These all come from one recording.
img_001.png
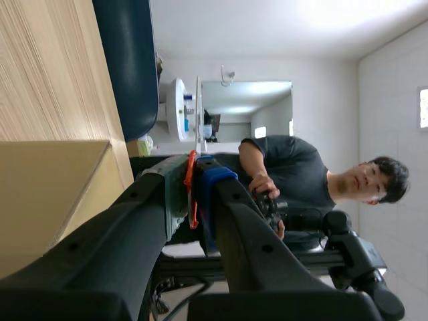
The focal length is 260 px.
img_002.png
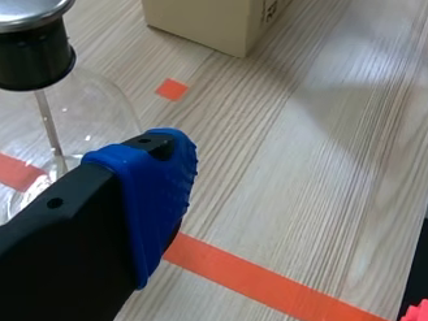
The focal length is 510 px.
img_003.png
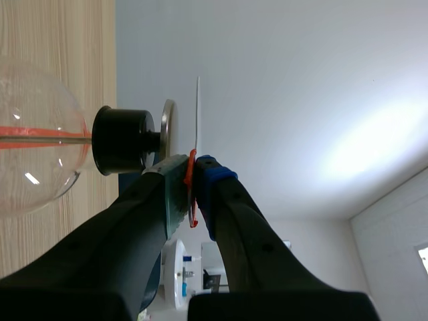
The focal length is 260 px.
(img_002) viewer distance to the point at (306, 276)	30 cm
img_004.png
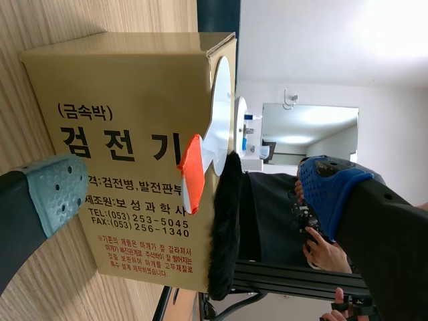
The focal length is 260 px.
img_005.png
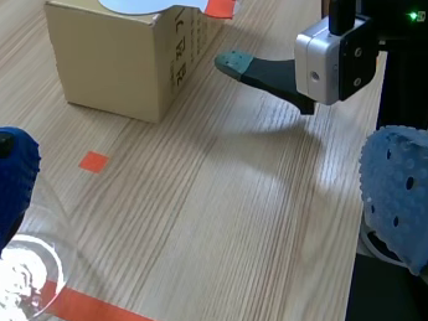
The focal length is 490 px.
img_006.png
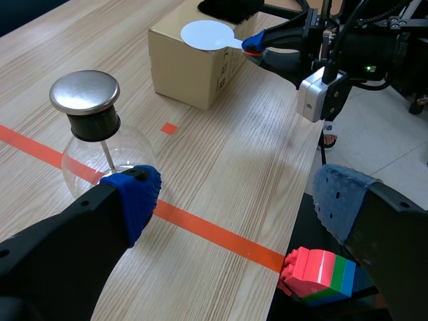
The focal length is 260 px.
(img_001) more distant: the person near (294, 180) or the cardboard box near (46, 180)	The person
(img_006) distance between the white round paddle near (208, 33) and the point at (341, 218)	31 cm
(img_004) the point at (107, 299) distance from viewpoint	25 cm
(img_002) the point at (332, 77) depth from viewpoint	40 cm
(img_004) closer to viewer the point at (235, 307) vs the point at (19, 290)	The point at (19, 290)
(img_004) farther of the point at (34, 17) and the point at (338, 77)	The point at (338, 77)
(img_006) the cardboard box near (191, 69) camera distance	35 cm
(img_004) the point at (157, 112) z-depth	13 cm
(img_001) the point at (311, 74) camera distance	270 cm
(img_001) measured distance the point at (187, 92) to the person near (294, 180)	190 cm
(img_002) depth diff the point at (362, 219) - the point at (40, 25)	11 cm
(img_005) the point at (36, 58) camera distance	48 cm
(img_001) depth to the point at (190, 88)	275 cm
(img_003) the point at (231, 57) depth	111 cm
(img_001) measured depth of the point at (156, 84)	60 cm
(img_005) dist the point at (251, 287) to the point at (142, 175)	12 cm
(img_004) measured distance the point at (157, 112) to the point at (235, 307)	83 cm
